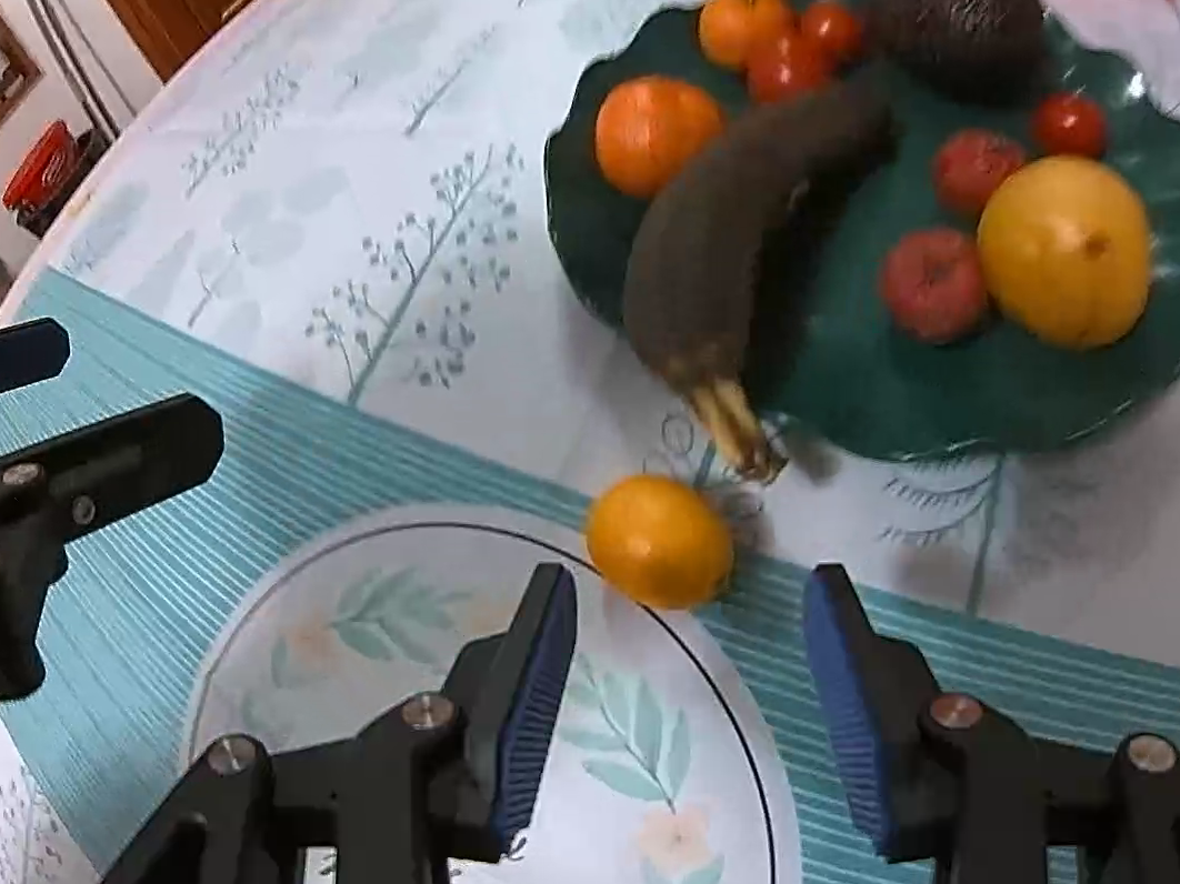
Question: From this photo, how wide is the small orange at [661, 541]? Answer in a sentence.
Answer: To fit around the small orange at [661, 541], the fingers should spread 1.5 inches.

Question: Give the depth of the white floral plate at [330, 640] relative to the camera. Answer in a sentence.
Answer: The camera is separated from the white floral plate at [330, 640] by 7.0 inches.

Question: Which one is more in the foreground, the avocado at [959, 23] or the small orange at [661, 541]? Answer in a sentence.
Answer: Of the two, the avocado at [959, 23] and the small orange at [661, 541], the one nearest the camera is the small orange.

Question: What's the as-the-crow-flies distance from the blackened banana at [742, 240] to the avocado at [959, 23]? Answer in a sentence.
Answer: The straight-line distance between the blackened banana at [742, 240] and the avocado at [959, 23] is 5.3 inches.

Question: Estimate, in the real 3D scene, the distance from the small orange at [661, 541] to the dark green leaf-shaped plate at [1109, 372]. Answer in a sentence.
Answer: Between the small orange at [661, 541] and the dark green leaf-shaped plate at [1109, 372], the distance is 5.2 inches.

